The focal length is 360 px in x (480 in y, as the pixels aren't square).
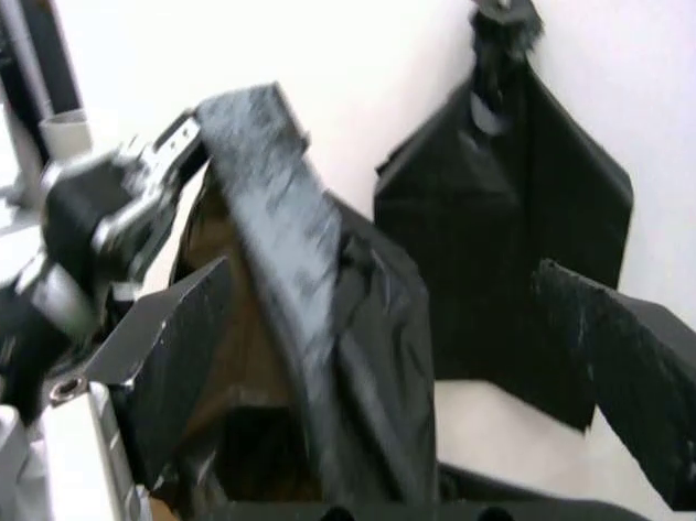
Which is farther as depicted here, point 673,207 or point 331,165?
point 331,165

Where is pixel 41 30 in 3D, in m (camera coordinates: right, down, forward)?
(-0.979, -0.551, 1.128)

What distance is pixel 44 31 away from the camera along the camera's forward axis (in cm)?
113.5

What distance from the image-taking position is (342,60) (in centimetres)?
50.5

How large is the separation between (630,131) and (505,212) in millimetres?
146

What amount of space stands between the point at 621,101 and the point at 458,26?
19.5cm

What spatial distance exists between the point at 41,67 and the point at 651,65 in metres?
1.541

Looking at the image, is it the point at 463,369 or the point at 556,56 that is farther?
the point at 463,369

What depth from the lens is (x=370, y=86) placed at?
0.503 meters

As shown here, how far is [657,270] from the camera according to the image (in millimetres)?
441

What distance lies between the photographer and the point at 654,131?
402mm

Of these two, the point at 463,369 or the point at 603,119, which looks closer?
the point at 603,119

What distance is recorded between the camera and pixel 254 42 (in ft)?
1.784

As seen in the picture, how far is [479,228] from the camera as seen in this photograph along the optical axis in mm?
474

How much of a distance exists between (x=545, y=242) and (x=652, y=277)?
13.8 centimetres

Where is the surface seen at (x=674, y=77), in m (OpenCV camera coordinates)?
(0.348, -0.146, 0.384)

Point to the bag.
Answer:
(325, 315)

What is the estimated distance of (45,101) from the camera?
45.46 inches
